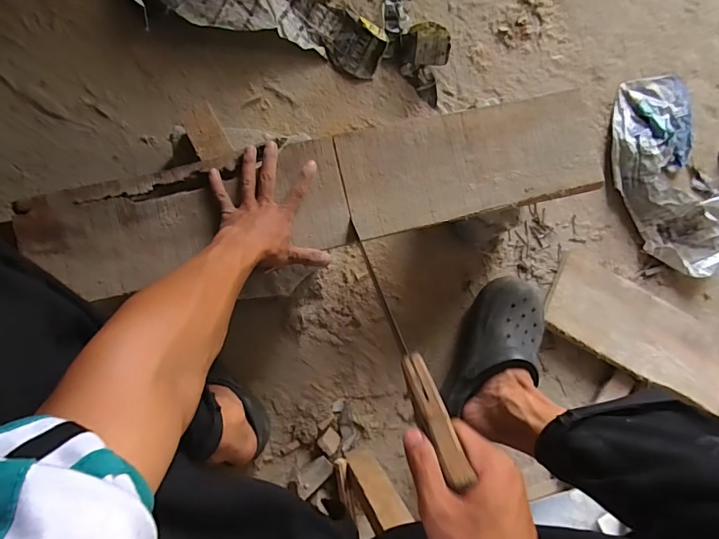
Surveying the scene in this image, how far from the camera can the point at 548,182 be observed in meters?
0.606

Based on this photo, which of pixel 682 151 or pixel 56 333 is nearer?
pixel 56 333

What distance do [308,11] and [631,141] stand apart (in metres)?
0.598

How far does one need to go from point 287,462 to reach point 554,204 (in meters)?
0.621

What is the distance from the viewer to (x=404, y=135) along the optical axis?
593 mm

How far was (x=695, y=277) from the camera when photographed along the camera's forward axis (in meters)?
0.812

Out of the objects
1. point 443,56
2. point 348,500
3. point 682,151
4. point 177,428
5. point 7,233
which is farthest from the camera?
point 682,151

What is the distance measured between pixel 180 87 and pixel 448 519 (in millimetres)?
701

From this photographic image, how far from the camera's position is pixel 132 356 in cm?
23.9

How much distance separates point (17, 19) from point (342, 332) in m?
0.704

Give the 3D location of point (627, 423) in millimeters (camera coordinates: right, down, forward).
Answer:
(286, 165, 487)

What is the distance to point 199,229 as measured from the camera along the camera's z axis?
553 mm

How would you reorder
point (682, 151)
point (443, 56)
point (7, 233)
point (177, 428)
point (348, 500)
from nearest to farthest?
point (177, 428) → point (7, 233) → point (348, 500) → point (443, 56) → point (682, 151)

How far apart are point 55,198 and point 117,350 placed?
40.7 centimetres

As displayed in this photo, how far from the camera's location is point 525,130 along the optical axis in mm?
614

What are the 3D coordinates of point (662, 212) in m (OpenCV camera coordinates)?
(0.531, -0.100, 0.802)

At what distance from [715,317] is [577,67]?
523 millimetres

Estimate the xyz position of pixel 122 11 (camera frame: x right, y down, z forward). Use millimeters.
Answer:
(-368, -400, 662)

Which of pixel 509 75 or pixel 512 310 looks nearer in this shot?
pixel 512 310

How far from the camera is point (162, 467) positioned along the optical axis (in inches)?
8.69

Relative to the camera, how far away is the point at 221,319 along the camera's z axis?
0.337 m

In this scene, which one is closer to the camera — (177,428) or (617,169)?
(177,428)

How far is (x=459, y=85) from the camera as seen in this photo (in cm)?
77.7
